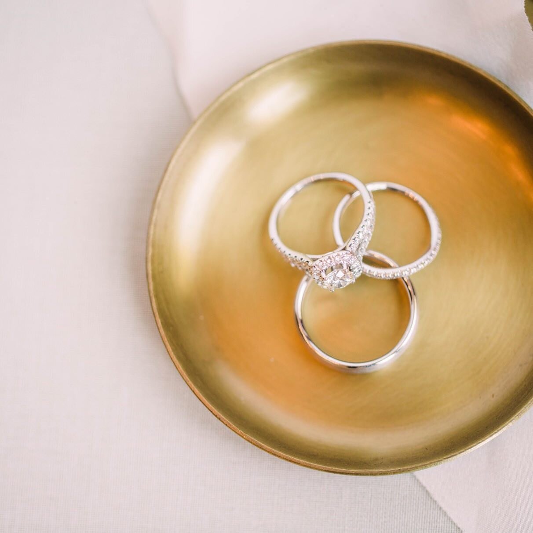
Camera-to-spot at pixel (520, 154) range?
About 5.5 inches
how far is it the diamond halo setting near (336, 270) to the ring shank near (397, 268)
About 0.4 inches
From the camera, how far is the diamond halo setting?
About 5.3 inches
Work out how far the spot at pixel (520, 154) is from the white gold ring near (377, 359).
About 1.7 inches
depth from camera for the spot at pixel (165, 52)
About 6.5 inches
does the white gold ring near (377, 359) sit further than 3 inches away from the lens
Yep
